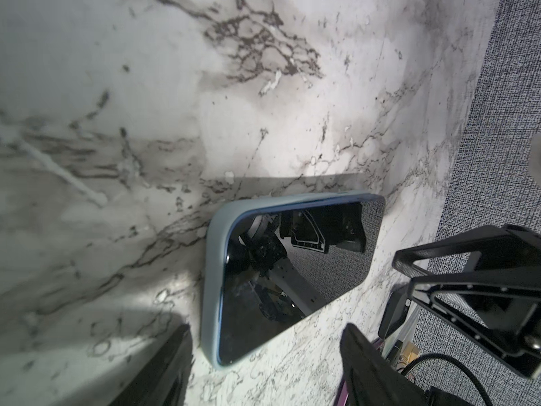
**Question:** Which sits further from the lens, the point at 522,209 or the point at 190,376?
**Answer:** From the camera's viewpoint, the farther of the point at 190,376 and the point at 522,209 is the point at 522,209.

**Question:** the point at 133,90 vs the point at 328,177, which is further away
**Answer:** Seen from the camera, of the point at 133,90 and the point at 328,177 the further one is the point at 328,177.

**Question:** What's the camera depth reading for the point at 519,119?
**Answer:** The estimated depth of the point at 519,119 from the camera is 49.6 centimeters.

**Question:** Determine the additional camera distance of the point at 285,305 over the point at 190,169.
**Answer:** The depth gap between the point at 190,169 and the farther point at 285,305 is 4.0 centimeters.

